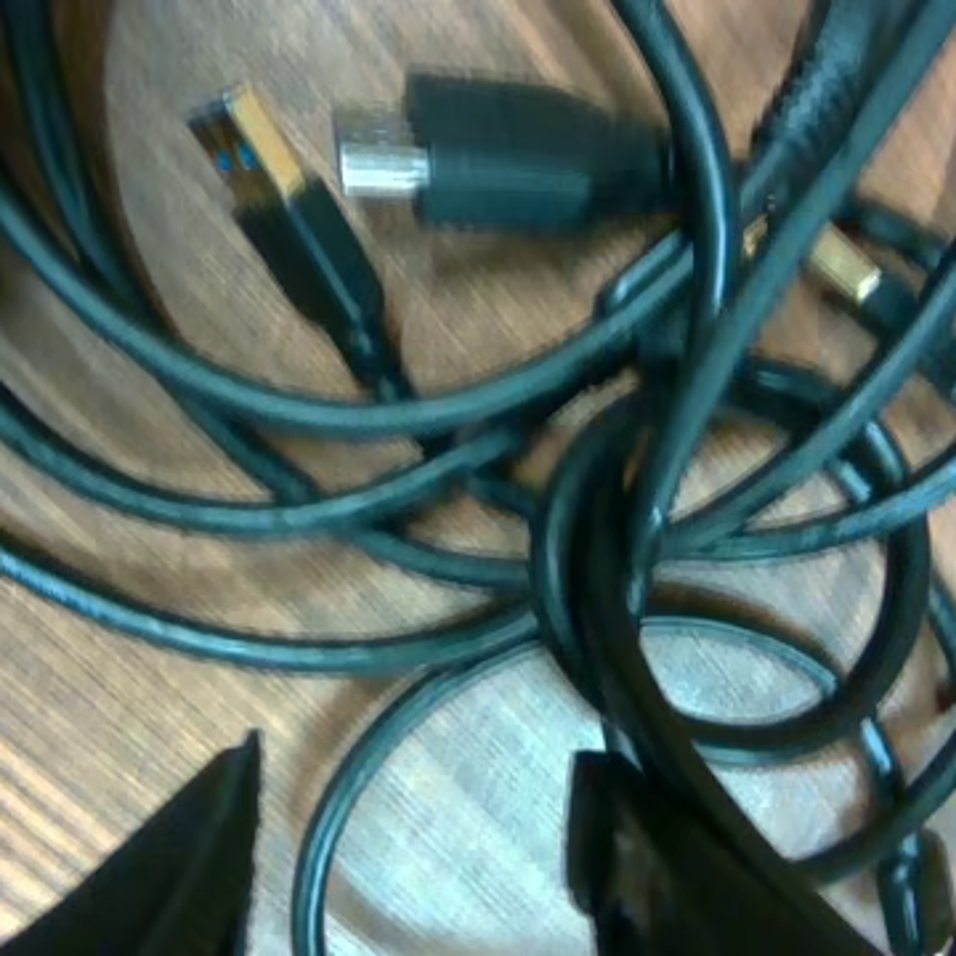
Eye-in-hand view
[INFO] the black plug at <508, 158> width, estimated (cm): 2.0
[INFO] length estimate for the black plug at <508, 158> (cm): 4.3
[INFO] depth of the black plug at <508, 158> (cm): 10.6
